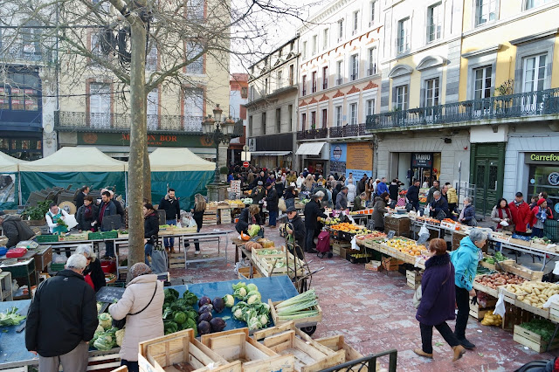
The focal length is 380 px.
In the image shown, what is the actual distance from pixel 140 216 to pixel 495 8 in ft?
58.0

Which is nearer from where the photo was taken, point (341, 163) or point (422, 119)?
point (422, 119)

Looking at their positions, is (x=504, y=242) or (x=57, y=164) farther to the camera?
(x=57, y=164)

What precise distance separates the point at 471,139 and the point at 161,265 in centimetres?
1567

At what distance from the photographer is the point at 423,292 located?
499cm

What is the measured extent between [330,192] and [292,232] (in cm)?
883

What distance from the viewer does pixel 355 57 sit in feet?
90.4

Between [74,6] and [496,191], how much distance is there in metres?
16.7

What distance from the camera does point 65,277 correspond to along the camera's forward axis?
374 centimetres

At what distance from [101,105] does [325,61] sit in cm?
1742

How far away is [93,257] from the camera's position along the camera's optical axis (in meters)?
5.79

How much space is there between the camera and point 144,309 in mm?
3965

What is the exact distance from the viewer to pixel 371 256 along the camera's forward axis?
10.0 metres

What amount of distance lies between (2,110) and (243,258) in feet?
66.9

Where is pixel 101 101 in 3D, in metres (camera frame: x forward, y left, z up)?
(22.91, 10.63, 5.04)

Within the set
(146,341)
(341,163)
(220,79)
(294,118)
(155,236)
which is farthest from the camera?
(294,118)

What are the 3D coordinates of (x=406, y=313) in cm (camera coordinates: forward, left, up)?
(675, -224, -226)

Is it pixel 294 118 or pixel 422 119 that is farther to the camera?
pixel 294 118

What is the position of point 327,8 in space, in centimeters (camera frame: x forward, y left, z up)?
(3077, -382, 1428)

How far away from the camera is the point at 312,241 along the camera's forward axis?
36.0 ft

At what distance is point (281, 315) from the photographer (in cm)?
498

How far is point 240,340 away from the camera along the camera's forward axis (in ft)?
12.9

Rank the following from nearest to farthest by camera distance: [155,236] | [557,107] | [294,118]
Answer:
[155,236] < [557,107] < [294,118]
